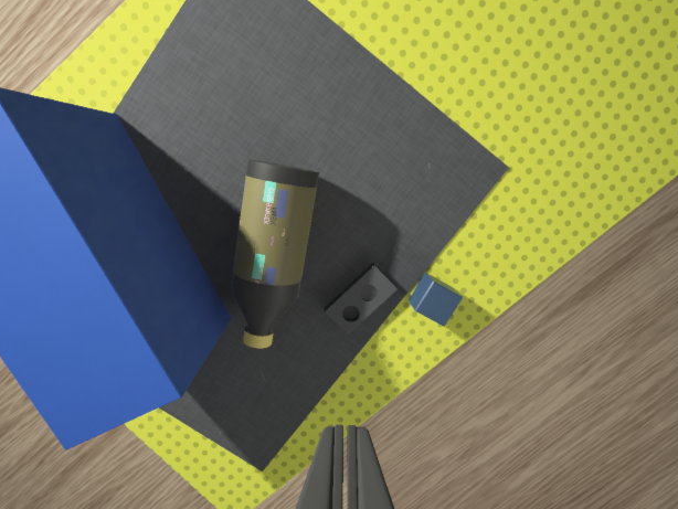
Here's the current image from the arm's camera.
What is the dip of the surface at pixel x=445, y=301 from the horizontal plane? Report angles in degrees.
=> 0
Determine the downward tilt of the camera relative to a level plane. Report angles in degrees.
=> 77
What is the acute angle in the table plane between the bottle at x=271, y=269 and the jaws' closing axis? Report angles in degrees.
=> 80
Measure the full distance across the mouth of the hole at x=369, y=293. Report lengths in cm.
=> 1.9
